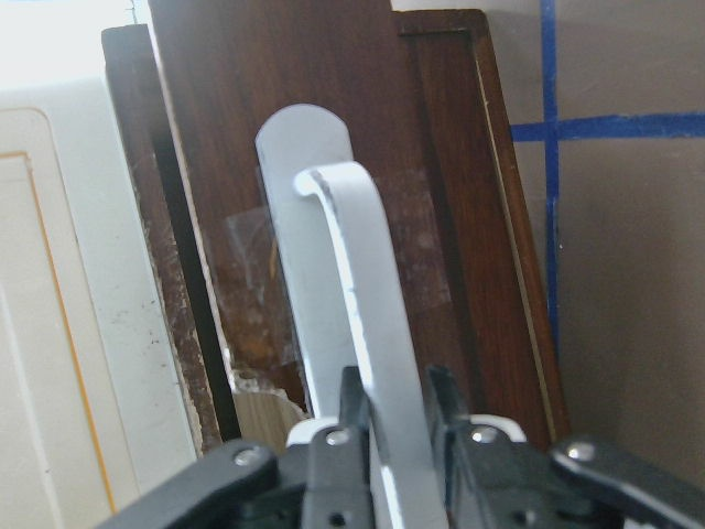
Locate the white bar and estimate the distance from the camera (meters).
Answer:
[354, 309], 0.130 meters

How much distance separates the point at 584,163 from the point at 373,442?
0.194 m

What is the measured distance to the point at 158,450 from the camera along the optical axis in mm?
236

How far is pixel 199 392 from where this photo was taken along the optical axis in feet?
0.777

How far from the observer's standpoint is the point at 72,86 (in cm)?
22.9

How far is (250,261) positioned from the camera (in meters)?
0.162

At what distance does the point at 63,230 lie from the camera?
22.6 cm

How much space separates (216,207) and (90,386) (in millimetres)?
124

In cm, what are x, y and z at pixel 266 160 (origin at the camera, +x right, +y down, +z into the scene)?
(-2.9, -3.1, 15.6)

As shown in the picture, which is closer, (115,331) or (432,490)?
(432,490)

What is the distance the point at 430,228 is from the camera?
0.594 ft

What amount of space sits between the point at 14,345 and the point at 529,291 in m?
0.259

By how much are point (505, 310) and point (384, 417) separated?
18.1 centimetres

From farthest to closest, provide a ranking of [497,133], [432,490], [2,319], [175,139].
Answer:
[497,133] → [2,319] → [175,139] → [432,490]

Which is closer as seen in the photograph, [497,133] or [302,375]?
[302,375]

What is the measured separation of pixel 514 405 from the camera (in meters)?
0.295

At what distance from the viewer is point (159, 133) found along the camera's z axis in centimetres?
23.6

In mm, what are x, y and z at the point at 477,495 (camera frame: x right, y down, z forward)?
(20, 41, 90)
